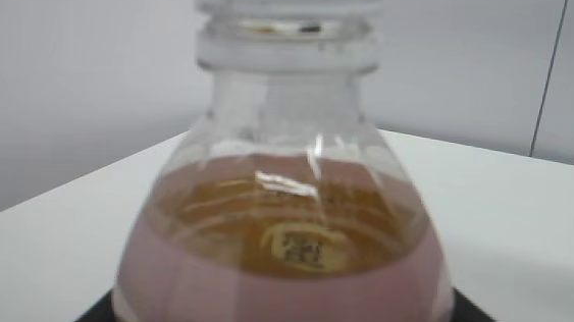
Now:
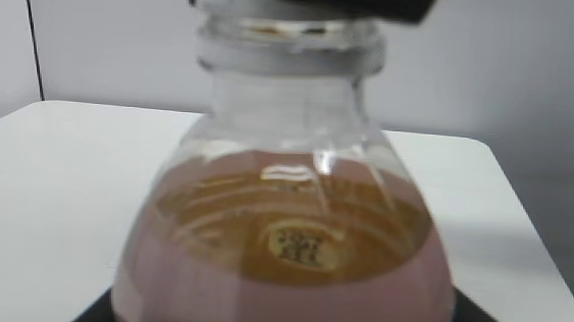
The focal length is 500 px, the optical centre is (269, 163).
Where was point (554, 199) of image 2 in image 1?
out of view
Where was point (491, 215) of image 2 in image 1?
out of view
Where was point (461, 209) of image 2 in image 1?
out of view
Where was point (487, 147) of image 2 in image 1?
out of view
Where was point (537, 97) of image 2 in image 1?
out of view
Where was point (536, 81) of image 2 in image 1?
out of view
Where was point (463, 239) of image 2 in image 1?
out of view
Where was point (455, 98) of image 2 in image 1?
out of view
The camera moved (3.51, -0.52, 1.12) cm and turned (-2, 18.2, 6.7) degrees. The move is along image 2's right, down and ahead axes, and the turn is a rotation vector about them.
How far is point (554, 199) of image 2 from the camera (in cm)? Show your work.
In image 1: out of view, so can't triangulate
Estimated depth ≈ 60.8 cm
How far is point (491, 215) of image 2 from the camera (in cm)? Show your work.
In image 1: out of view, so can't triangulate
Estimated depth ≈ 43.6 cm
